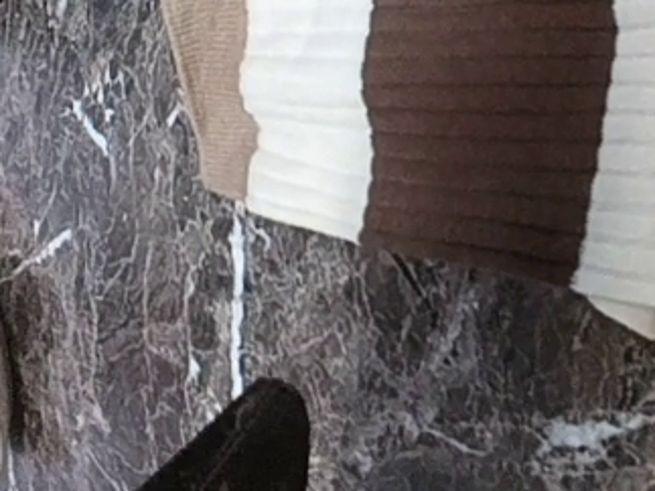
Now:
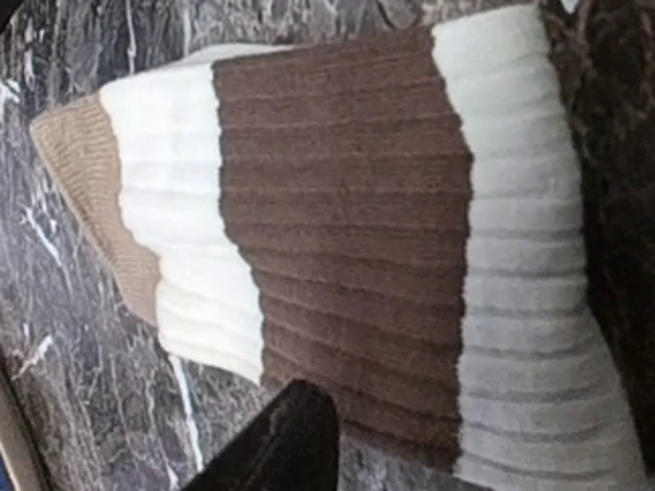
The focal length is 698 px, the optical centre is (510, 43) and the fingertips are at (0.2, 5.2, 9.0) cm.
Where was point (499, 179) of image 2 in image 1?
[639, 44]
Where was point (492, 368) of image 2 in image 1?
[620, 187]
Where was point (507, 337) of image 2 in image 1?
[634, 162]
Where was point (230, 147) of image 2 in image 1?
[381, 20]
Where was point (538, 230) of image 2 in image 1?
out of view
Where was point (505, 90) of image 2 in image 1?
out of view
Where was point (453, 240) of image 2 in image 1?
[594, 90]
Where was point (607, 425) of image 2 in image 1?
out of view
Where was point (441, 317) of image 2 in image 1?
[578, 149]
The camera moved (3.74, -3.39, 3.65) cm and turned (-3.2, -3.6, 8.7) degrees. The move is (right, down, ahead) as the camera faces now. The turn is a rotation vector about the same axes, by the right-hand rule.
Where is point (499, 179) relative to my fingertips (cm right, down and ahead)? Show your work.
Match in image 1: (639, 44)
Lens distortion: small
Without the rotation = (639, 44) rotated by (3.2, 3.6, -8.7) degrees = (681, -18)
Disparity in y = -18 − 179 = -197 px
Pixels from centre = -18 − 43 = -61 px
Depth = (focal length × move down − pixels from centre × move ahead) / disparity = (698 × (-3.39) − (-61) × 3.65) / (-197) = (-2366.22 − (-222.65)) / (-197) = -2143.57 / (-197) = 10.9 cm
Right of the camera = (x − centre x) × depth / focal length = (499 − 510) × 10.9 / 698 = -0.2 cm
Down from the camera = (y − centre y) × depth / focal length = (179 − 43) × 10.9 / 698 = 2.1 cm
Offset = (right, down, depth) − fingertips = (-0.2, 2.1, 10.9) − (0.2, 5.2, 9.0) = (-0.4, -3.1, 1.9) cm
Between the fingers? no
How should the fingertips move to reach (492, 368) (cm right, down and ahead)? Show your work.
Match in image 1: (620, 187)
Lens distortion: too large to triangulate
Depth by eye ≈ 10.3 cm
Right of the camera ≈ -0.3 cm
Down from the camera ≈ 5.2 cm
Offset = (right, down, depth) − fingertips = (-0.3, 5.2, 10.3) − (0.2, 5.2, 9.0) = (-0.5, 0.0, 1.3) cm
Between the fingers? maybe
